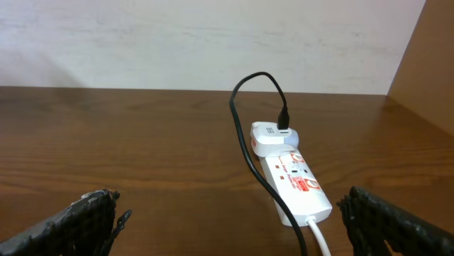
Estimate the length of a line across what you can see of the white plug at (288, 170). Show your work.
Actual size ≈ 15.6 cm
Opposite edges: (265, 122), (312, 220)
Size in the image = sqrt((312 - 265)^2 + (220 - 122)^2) = 109 px
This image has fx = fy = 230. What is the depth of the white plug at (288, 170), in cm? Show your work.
Depth = focal length * actual size / size in the image = 230 * 15.6 / 109 = 32.9 cm
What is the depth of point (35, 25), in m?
0.50
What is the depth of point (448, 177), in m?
0.37
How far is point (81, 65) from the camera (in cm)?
55.5
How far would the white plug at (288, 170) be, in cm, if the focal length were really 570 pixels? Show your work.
Depth = focal length * actual size / size in the image = 570 * 15.6 / 109 = 81.6 cm
